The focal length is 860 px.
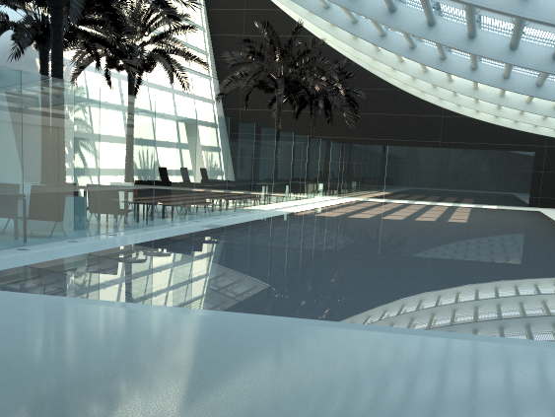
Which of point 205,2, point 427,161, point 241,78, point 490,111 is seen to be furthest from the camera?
point 205,2

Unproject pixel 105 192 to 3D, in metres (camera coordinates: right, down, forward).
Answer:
(-3.27, -0.29, 16.65)

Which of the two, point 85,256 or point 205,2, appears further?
point 205,2

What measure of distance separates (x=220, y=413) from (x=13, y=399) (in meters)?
1.26

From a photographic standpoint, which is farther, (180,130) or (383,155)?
(383,155)

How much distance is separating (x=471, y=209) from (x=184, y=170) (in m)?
21.0

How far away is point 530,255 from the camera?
679 inches

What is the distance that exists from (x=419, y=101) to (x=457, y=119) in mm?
2153

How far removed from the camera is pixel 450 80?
1282 inches

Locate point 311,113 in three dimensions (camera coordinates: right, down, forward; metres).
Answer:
(1.36, -3.77, 36.84)

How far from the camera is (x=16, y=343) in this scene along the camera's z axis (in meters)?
6.58

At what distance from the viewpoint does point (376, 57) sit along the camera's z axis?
33318 millimetres

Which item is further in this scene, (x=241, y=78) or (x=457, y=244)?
(x=241, y=78)

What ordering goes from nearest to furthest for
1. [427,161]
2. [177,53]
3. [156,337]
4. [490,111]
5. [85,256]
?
[156,337], [85,256], [177,53], [490,111], [427,161]

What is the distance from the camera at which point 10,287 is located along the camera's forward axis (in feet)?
31.8

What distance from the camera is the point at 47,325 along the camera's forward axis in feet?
24.1

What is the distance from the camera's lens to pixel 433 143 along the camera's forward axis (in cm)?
4543

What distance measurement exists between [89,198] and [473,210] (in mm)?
25135

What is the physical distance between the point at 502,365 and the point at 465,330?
67.7 inches

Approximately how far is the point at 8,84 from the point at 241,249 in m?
4.75

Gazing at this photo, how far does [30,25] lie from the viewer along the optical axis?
22.0 meters

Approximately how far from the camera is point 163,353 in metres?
6.51

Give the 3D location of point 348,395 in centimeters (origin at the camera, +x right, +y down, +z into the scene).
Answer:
(47, 122, 554)
